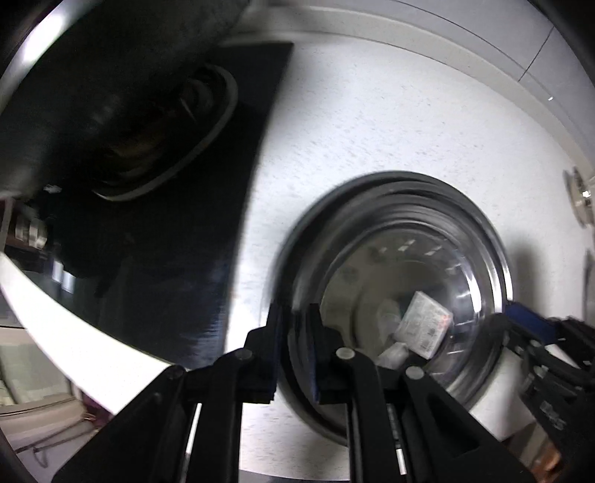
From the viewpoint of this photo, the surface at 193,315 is 15.3 cm away.
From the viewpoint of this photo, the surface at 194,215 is 17.0 cm away.
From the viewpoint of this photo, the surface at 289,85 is 20.1 cm away.
